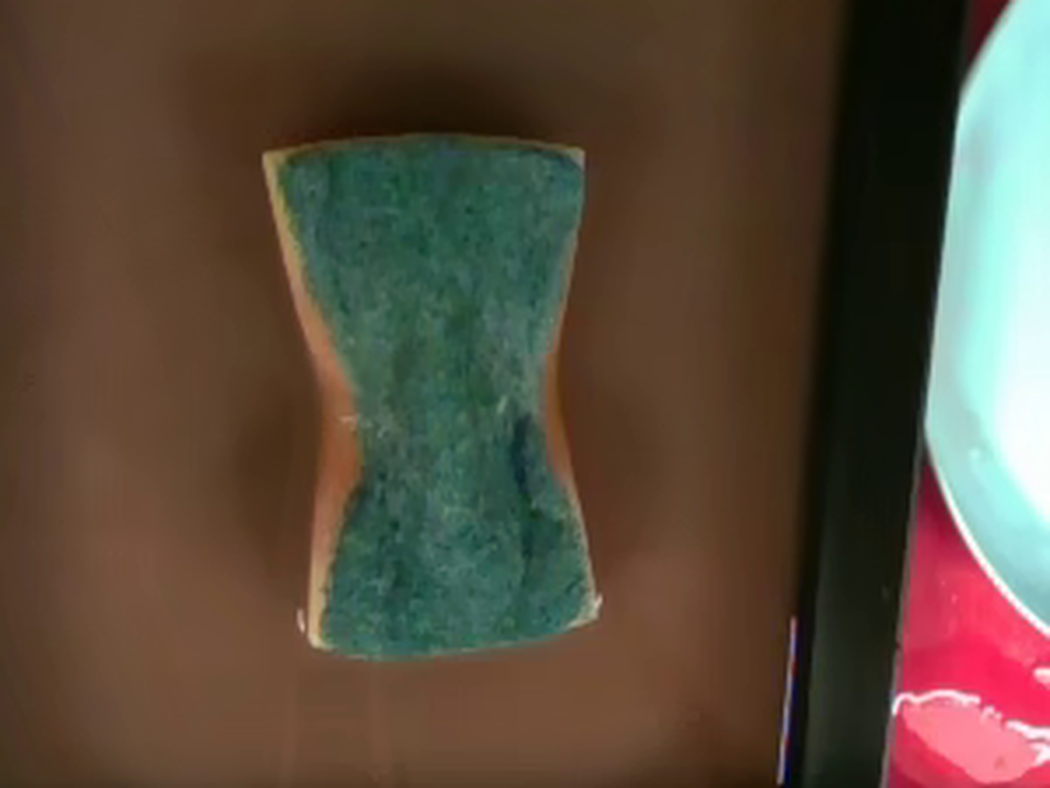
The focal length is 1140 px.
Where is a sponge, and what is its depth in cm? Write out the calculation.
Position in the image: (442, 401)
Endpoints: (421, 134), (464, 654)
Span in pixels = sqrt((464 - 421)^2 + (654 - 134)^2) = 522 px
True span: about 8.9 cm
Depth = focal length * true span / span in pixels = 1140 * 8.9 / 522 = 19.4 cm
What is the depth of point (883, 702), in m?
0.228
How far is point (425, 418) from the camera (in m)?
0.196
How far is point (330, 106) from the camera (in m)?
0.209
